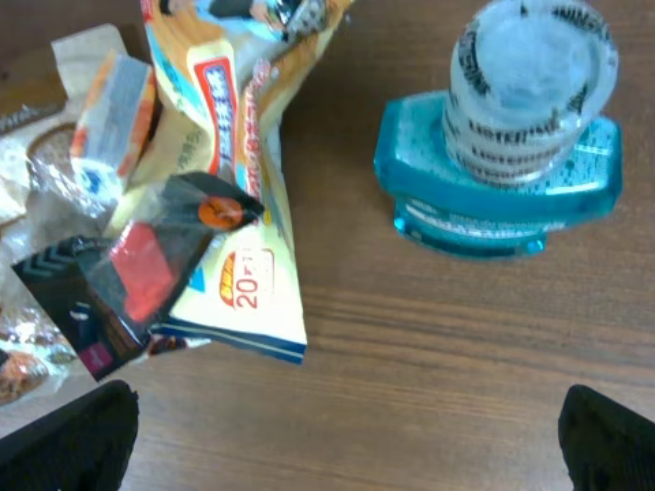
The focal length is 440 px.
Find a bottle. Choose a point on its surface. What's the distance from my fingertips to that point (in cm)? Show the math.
Where the fingertips would meet: at (345, 407), depth ≈ 9.5 cm
Bottle: at (497, 154), depth ≈ 9.4 cm
Forward = object depth − fingertip depth = 9.4 − 9.5 = -0.1 cm
Right of the fingertips ≈ 3.2 cm
Down from the fingertips ≈ -5.4 cm
Straight-line distance = √(forward² + right² + down²) = √((-0.1)² + 3.2² + (-5.4)²) = 6.3 cm
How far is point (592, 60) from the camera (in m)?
0.083
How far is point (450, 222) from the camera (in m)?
0.161
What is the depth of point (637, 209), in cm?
23.9
